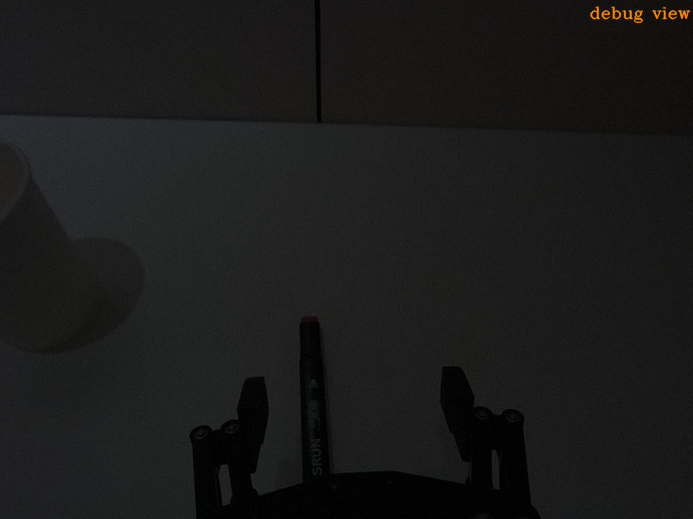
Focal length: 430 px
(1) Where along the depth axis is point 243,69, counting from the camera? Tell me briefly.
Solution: Depth: 35.7 centimetres.
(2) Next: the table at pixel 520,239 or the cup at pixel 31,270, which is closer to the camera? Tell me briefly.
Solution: Pretty sure it's the cup.
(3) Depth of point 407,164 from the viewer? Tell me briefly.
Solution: Around 38.8 centimetres.
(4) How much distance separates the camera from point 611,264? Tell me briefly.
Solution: Looks like 35.0 centimetres.
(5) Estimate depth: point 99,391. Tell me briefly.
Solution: Its depth is about 27.4 centimetres.
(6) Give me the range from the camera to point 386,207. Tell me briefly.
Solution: Depth: 36.4 centimetres.
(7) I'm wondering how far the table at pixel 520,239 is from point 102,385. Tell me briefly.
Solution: ~33.1 centimetres
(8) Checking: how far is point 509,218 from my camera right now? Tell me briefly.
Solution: Close to 36.6 centimetres.
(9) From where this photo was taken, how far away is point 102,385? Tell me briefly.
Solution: Close to 27.6 centimetres.
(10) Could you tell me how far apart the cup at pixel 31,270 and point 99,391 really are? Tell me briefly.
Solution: Roughly 9.3 centimetres in a straight line.
